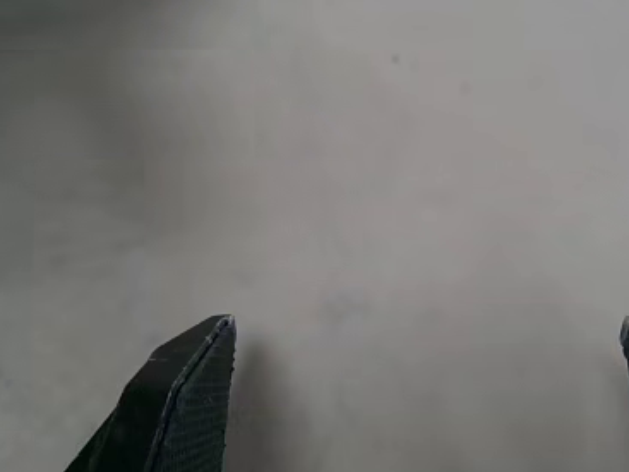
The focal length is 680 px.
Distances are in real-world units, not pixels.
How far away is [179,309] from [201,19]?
67 mm

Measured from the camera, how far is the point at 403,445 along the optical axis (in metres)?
0.11

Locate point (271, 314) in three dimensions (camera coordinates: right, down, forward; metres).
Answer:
(-0.007, 0.013, 0.117)

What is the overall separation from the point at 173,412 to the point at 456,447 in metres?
0.05

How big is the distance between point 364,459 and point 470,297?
0.116ft

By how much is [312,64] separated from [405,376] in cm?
7.1

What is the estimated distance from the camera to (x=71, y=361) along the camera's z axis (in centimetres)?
11.0

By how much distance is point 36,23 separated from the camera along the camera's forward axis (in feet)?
0.45

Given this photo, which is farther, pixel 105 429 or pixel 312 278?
pixel 312 278

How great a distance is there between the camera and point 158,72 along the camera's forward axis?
138 mm

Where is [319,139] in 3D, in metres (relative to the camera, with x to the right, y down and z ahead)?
(0.001, -0.019, 0.137)

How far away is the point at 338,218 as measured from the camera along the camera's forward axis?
12.8 cm

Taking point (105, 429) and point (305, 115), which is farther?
point (305, 115)

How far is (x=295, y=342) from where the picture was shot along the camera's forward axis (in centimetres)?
11.5

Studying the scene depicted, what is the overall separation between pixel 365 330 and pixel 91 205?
2.09 inches

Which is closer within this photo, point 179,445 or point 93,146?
point 179,445

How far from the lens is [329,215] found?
12.8cm

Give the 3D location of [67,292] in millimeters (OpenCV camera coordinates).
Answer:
(-41, 9, 115)

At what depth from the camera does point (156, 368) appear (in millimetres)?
84

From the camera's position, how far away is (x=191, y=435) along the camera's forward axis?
0.08m
